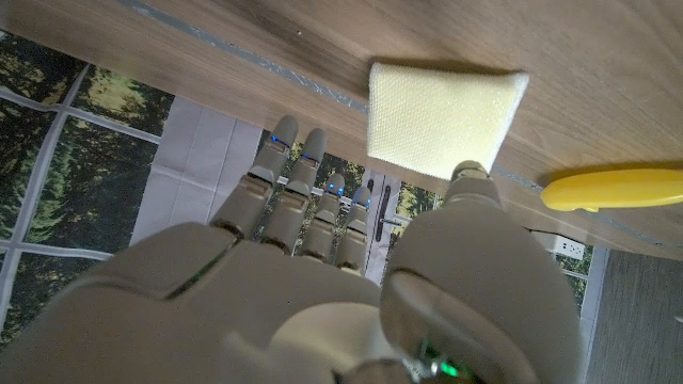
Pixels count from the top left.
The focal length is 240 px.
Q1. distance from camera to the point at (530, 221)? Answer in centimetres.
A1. Close to 62.0 centimetres.

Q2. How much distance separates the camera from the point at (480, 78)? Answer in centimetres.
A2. Close to 15.8 centimetres.

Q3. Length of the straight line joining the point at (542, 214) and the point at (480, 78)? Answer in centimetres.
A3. 49.8 centimetres

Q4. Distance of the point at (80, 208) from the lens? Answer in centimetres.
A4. I'd say 37.6 centimetres.

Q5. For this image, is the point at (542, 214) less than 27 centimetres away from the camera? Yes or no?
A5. no

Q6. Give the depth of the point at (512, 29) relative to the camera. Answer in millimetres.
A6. Its depth is about 124 millimetres.

